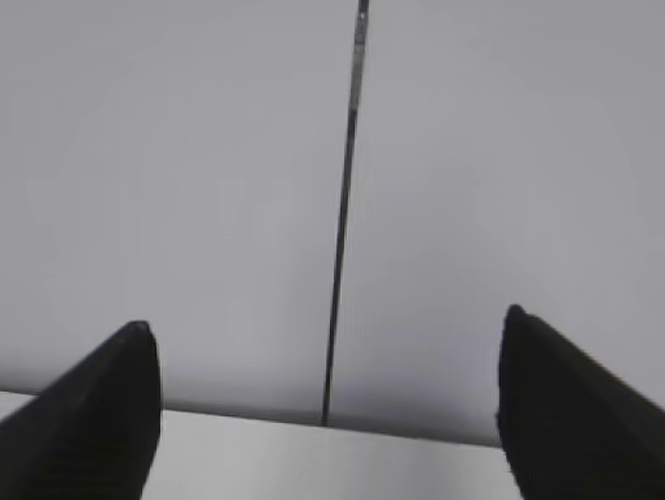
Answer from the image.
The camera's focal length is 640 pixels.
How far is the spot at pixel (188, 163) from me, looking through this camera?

34.5cm.

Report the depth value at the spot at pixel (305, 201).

35.1cm.

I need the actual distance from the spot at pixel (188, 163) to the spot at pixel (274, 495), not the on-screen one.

20.7cm.

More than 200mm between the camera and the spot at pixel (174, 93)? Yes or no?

Yes.

